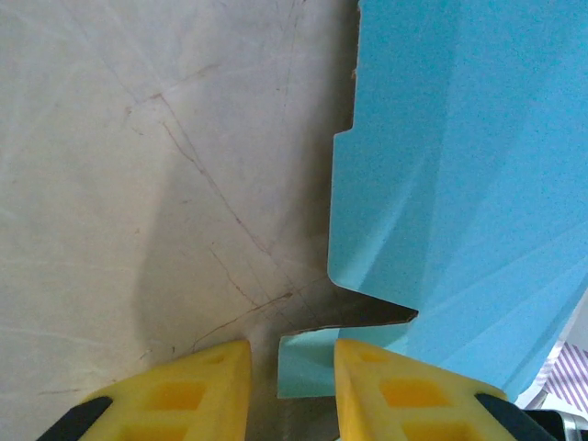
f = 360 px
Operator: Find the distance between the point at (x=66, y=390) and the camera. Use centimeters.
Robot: 6.6
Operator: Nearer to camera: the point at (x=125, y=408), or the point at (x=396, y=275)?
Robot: point at (x=125, y=408)
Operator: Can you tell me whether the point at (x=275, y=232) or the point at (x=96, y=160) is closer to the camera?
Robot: point at (x=96, y=160)
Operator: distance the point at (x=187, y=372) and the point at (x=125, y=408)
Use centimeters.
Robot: 1.4
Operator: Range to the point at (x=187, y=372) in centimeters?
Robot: 7.2
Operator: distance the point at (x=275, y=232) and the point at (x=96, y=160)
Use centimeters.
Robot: 4.1
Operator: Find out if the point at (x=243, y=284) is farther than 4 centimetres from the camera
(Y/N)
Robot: Y
